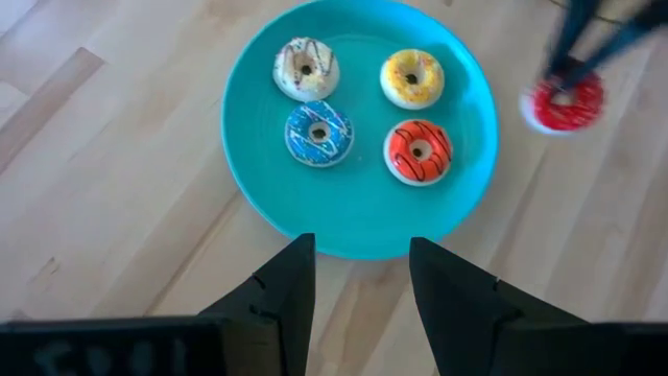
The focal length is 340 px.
The width of the blue sprinkled donut at [318, 128] is 0.048 m.
The breadth of the yellow-iced sprinkled donut at [411, 72] is about 0.048 m.
Measured across, the orange donut at [419, 144] comes to 0.049 m.
